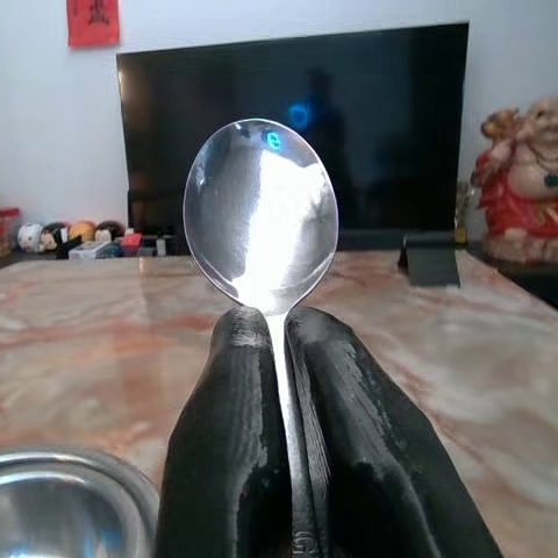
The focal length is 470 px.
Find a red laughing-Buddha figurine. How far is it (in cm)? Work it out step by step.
Position in the image: (537, 174)
Edges: (530, 107), (545, 262)
Apparent span = √((545 − 530)² + (262 − 107)²) = 156 px
Actual span ≈ 45.1 cm
Depth = focal length × actual span ÷ apparent span = 470 × 45.1 ÷ 156 = 135.9 cm
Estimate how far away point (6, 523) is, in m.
0.23
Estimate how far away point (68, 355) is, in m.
0.49
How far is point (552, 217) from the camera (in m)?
1.32
